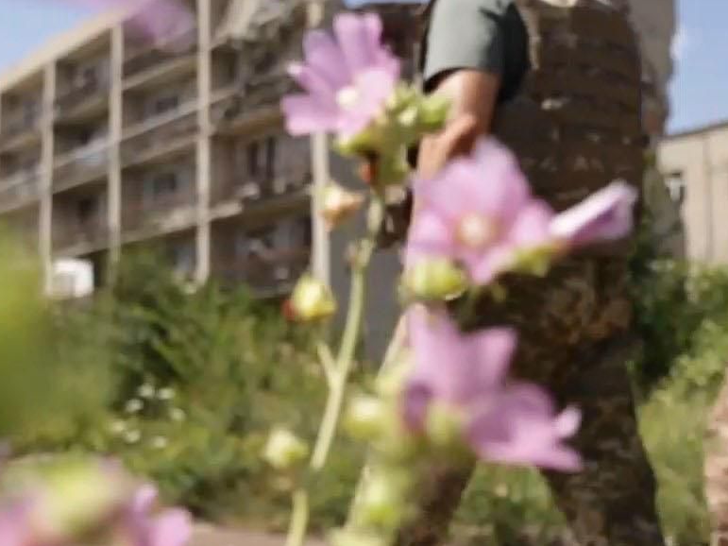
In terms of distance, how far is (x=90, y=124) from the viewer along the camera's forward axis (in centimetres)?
55

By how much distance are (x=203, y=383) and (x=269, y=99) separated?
20568 mm

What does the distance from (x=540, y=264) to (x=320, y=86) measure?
27cm

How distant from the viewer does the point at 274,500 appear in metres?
6.77

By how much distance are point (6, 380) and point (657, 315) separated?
16216mm

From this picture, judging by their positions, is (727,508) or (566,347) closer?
(566,347)

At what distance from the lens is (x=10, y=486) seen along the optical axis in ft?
0.87

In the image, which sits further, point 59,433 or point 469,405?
point 469,405

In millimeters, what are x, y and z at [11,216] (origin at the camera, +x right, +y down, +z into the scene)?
(-68, -11, 270)

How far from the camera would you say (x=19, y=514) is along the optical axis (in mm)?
236

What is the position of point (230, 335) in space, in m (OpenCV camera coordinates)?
(-0.94, 0.44, 9.93)

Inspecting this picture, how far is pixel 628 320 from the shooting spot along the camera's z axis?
2.44m

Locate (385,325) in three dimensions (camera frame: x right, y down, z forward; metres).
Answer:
(0.36, 0.91, 24.61)

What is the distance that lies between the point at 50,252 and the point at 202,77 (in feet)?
94.0

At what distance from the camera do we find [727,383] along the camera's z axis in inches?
130

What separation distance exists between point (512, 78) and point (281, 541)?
3968mm

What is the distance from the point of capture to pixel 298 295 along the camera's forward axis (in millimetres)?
740

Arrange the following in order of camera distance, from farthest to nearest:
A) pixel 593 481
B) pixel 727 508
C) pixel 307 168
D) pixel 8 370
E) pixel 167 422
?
pixel 307 168 > pixel 167 422 > pixel 727 508 > pixel 593 481 > pixel 8 370

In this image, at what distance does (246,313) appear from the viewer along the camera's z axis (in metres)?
12.8

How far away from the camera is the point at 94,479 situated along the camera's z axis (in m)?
0.25

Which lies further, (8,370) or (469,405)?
(469,405)

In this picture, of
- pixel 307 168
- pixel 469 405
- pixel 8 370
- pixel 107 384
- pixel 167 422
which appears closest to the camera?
pixel 8 370

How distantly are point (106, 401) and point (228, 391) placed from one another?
345 inches
